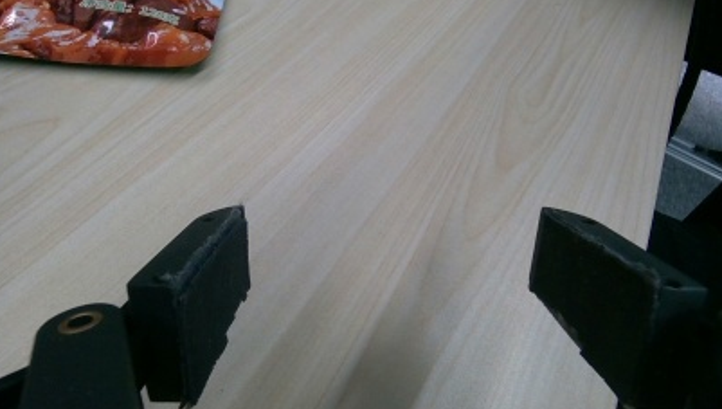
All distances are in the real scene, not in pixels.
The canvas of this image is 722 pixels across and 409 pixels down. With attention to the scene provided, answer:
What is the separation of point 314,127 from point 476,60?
0.107 metres

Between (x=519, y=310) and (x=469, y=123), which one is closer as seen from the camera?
(x=519, y=310)

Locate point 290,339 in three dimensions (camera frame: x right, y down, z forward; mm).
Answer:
(-23, 44, 126)

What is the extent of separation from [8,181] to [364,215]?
0.133 meters

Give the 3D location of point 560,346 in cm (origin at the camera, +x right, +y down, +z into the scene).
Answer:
(7.1, 5.0, 13.9)

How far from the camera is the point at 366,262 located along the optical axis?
14.5 centimetres

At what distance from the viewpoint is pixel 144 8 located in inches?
7.42

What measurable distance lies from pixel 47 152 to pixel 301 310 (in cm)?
11.8

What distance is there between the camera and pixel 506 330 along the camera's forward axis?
139 mm

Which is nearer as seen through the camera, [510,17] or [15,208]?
[15,208]

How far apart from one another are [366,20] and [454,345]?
182 millimetres

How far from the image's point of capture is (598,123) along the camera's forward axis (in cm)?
20.7

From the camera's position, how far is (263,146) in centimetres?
16.6

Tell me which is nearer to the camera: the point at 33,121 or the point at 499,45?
the point at 33,121

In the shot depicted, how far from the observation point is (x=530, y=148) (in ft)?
0.620

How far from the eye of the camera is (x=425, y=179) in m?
0.170

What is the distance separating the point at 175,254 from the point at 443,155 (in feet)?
0.438

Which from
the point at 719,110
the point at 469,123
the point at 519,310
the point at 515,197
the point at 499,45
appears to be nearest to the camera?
the point at 519,310

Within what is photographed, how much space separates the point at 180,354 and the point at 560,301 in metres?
0.078

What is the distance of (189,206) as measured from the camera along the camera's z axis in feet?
0.480

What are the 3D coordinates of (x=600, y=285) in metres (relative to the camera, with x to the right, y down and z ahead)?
(0.046, 0.016, 0.075)

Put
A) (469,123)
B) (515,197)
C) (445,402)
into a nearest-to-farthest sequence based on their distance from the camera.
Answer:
(445,402), (515,197), (469,123)

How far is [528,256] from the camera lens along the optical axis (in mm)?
157
